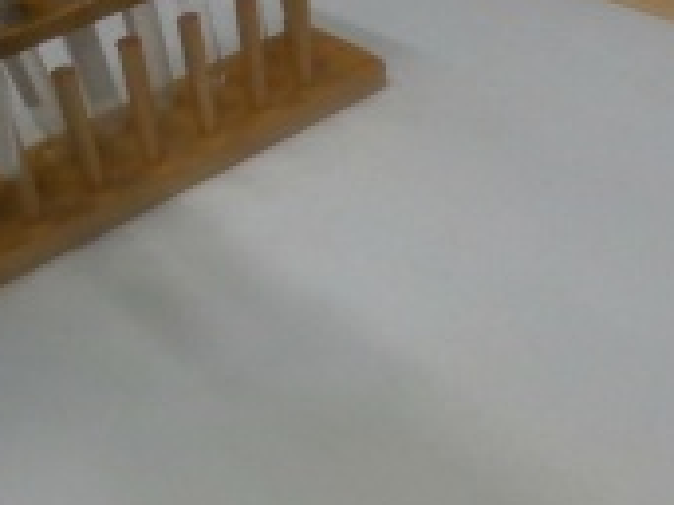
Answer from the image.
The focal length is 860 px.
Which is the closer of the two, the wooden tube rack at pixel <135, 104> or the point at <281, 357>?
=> The point at <281, 357>.
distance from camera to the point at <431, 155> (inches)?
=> 16.0 in.
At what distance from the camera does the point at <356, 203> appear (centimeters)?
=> 38.2 cm.
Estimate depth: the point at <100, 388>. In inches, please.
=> 12.1 in.
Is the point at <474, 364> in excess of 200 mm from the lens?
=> Yes.
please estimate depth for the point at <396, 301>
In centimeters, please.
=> 33.2 cm.
